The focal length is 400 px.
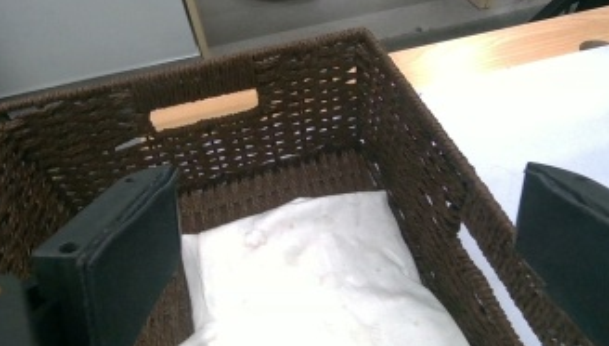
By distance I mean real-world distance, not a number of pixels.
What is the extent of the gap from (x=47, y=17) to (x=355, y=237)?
1.308 meters

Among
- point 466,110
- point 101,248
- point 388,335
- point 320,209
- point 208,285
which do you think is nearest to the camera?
point 101,248

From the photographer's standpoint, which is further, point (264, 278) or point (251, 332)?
point (264, 278)

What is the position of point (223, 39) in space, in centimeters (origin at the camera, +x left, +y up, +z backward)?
(32.2, 53.1, -158.5)

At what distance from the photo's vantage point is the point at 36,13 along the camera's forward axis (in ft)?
3.821

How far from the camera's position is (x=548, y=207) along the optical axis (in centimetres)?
8.3

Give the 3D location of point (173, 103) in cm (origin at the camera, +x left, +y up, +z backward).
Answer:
(9.2, 4.9, -28.1)

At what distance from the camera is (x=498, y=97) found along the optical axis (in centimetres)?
40.6

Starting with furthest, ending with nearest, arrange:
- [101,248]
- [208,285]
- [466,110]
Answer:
[466,110], [208,285], [101,248]

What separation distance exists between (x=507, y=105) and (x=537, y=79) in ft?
0.189

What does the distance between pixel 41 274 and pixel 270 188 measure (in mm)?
282

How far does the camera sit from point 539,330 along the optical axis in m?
0.171

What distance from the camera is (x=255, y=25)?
1.642 meters

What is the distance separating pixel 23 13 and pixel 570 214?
4.819 feet

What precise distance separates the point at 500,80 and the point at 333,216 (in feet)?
0.851

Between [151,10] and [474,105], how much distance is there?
1169 mm

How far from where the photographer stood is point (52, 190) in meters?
0.301

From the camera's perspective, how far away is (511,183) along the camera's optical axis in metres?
0.337

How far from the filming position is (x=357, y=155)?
1.179 feet

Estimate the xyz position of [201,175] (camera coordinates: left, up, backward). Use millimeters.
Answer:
(87, -2, -340)

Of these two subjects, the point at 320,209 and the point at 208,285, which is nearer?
the point at 208,285

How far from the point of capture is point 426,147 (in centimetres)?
23.5

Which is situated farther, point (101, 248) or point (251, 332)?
point (251, 332)
